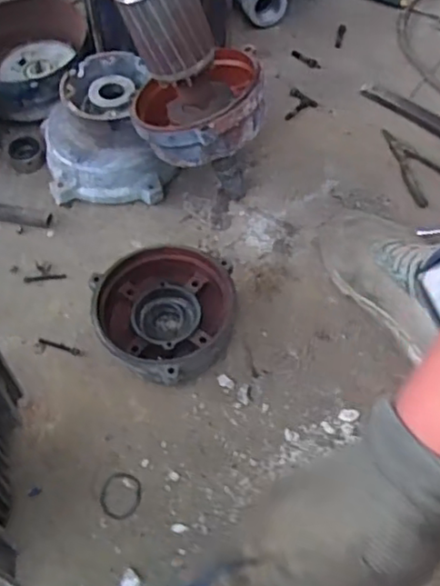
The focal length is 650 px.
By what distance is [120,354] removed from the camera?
2.229 feet

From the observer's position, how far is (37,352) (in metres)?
0.75

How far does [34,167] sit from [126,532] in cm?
51.3

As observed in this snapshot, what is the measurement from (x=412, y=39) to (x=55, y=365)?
73.7 centimetres

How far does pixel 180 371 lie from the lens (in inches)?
26.77

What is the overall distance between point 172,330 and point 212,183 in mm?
230

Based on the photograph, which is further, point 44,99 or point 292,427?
point 44,99

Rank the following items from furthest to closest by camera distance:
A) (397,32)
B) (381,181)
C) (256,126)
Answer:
(397,32) > (381,181) > (256,126)

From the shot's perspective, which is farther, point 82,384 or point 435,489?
point 82,384

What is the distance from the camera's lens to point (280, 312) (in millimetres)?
781

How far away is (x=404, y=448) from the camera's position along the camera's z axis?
276mm

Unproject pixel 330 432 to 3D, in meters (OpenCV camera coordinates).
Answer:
(0.117, 0.148, 0.697)

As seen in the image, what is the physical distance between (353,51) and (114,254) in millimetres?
510

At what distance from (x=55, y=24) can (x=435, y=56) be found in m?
0.58

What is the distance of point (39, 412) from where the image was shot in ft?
2.32

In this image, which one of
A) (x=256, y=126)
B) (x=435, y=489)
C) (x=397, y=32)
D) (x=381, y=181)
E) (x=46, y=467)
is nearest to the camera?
(x=435, y=489)

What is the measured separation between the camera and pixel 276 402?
714 millimetres

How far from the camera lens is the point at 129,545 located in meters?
0.64

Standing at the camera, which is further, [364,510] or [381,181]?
[381,181]

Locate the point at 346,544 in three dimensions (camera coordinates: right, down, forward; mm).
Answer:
(51, 101, 265)

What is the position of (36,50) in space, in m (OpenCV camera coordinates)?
(-0.279, -0.369, 0.976)

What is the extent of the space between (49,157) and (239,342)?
36.1 centimetres

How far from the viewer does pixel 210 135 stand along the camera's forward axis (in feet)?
2.28
